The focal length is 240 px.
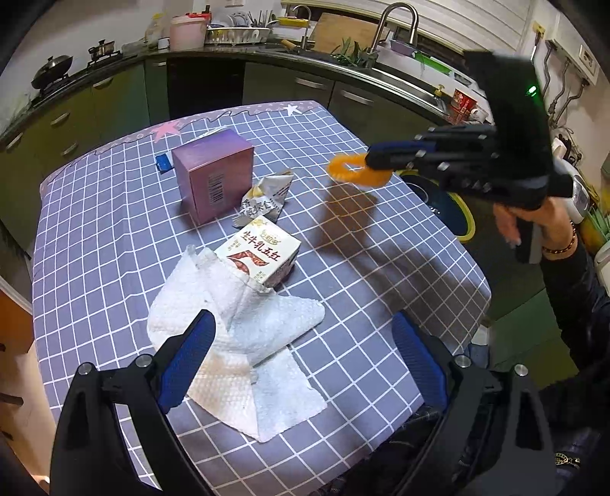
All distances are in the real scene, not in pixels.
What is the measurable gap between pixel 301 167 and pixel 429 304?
10.38 inches

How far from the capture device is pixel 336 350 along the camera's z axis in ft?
0.648

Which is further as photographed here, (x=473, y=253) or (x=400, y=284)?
(x=473, y=253)

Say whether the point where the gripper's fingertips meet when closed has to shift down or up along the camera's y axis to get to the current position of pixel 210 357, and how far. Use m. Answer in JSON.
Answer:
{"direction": "down", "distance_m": 0.041}

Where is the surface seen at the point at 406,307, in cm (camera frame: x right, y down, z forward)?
(11.4, 6.4, 23.7)

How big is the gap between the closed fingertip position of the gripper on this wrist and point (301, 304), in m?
0.080

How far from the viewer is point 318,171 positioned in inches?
13.71

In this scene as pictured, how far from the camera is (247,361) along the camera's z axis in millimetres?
152

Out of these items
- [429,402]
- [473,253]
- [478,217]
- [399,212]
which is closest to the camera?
[429,402]

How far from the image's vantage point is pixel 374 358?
0.198 meters

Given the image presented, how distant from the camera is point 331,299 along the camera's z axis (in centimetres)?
22.8

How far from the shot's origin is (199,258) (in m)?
0.179

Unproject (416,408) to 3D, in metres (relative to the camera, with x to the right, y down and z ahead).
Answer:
(0.110, 0.155, 0.169)

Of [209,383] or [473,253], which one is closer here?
[209,383]

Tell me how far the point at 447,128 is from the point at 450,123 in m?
0.582

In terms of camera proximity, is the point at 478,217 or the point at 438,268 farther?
the point at 478,217

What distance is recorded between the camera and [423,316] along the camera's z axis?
23.4 centimetres

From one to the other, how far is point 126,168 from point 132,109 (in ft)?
4.525

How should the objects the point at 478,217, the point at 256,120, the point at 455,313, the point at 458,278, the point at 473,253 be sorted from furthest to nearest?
the point at 473,253 → the point at 478,217 → the point at 256,120 → the point at 458,278 → the point at 455,313

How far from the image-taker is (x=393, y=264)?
26.8 centimetres

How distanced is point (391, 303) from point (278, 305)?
0.123 meters

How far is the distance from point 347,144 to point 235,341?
40.3 centimetres

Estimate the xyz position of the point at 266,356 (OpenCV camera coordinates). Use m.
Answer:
(-0.030, 0.088, 0.177)

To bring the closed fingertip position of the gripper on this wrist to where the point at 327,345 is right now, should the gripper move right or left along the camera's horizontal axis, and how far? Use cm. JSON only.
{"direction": "right", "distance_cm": 2.2}

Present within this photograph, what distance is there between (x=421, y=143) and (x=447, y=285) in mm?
192

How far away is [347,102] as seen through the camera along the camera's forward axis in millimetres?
698

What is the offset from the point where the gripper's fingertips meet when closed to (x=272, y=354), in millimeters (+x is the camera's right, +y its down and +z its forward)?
(-26, 55, 54)
